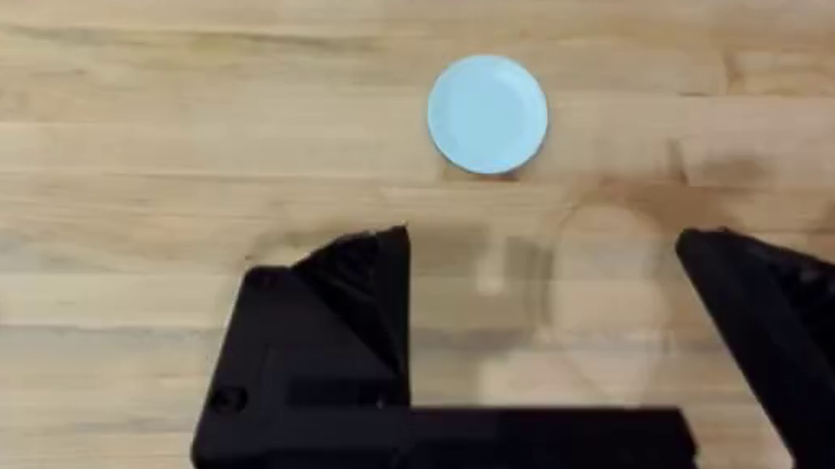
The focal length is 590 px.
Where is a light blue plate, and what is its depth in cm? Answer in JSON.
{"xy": [489, 113], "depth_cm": 56.7}
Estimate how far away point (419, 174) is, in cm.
56.0
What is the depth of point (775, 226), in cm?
57.2
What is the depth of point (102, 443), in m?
0.52
